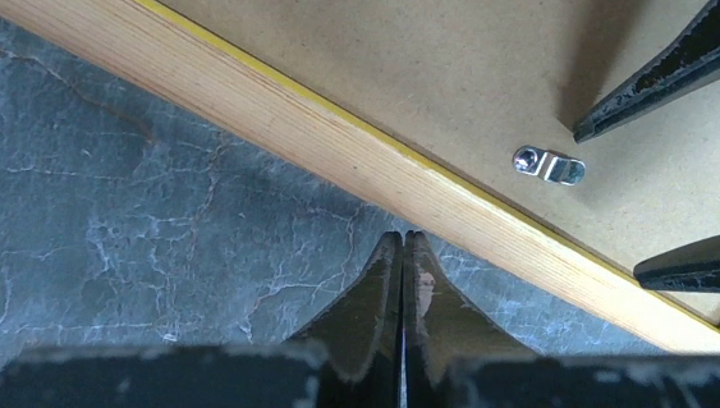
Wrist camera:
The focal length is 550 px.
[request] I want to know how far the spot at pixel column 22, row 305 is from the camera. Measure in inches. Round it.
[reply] 6 in
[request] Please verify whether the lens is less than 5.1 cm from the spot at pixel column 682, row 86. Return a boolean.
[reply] false
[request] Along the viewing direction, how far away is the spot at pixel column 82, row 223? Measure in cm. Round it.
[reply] 14 cm
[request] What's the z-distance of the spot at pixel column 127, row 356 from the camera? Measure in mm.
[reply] 36 mm
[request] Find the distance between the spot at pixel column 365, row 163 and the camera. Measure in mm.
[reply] 128 mm
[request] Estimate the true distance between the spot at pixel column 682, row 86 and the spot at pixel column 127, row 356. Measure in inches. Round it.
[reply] 4 in
